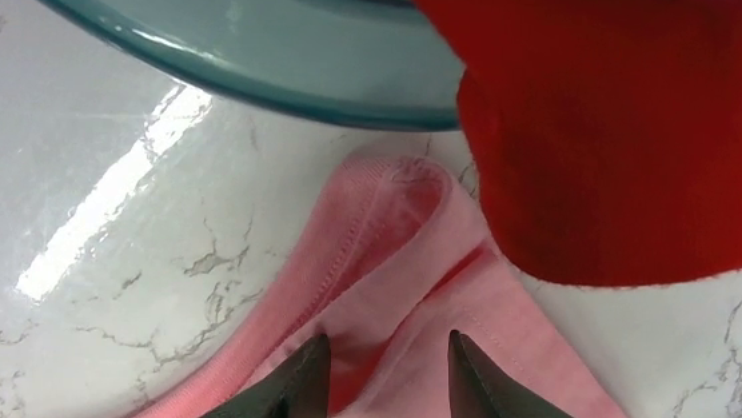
**Question:** How far should the end effector advance along its axis to be level with the pink cloth at pixel x=394, y=265?
**Answer:** 0.03 metres

